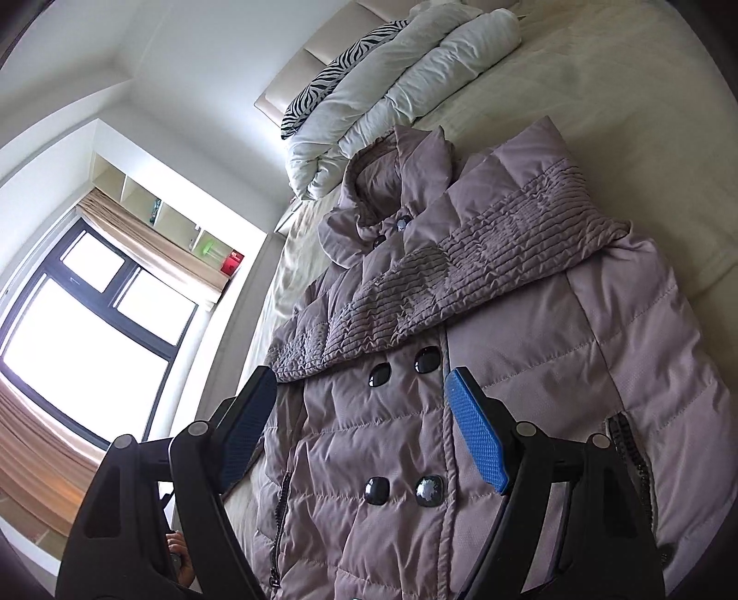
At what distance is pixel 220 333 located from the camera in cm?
144.9

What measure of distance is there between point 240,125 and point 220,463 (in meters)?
2.195

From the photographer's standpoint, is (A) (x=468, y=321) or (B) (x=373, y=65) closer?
(A) (x=468, y=321)

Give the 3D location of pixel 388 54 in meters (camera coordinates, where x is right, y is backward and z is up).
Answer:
(0.075, -0.598, 0.698)

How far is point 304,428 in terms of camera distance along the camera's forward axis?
0.305 m

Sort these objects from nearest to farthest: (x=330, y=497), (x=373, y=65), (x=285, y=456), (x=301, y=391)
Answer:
(x=330, y=497)
(x=285, y=456)
(x=301, y=391)
(x=373, y=65)

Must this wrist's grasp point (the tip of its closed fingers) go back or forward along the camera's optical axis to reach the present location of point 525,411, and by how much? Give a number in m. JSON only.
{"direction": "forward", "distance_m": 0.025}

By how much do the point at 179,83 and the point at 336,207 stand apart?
6.878ft

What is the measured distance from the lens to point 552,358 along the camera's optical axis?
6.25 inches

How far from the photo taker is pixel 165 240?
1.989 m

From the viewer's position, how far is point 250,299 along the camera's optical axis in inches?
62.37

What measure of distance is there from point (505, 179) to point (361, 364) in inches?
9.50

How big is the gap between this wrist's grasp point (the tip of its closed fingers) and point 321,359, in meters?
0.209

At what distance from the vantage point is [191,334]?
2124 mm

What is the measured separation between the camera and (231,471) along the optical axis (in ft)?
0.226

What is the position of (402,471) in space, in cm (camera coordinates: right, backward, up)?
(3.1, -19.4, -13.2)

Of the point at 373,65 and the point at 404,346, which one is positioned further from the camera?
the point at 373,65

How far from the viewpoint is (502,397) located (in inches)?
6.79

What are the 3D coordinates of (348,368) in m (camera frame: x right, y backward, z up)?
(-0.015, -0.311, -0.074)

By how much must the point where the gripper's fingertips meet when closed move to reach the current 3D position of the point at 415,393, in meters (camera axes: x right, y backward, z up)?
(0.044, -0.103, -0.041)

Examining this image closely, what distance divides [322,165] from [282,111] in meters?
0.981

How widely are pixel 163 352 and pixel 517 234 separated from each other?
2493 mm

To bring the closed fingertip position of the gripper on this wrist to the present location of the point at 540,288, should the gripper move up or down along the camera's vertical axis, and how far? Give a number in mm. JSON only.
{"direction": "up", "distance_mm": 46}

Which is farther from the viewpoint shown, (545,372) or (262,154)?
(262,154)

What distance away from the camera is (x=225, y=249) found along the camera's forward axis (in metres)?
2.205

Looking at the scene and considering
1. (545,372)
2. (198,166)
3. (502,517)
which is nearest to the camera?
(502,517)

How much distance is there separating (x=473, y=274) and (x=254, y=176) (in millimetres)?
2186
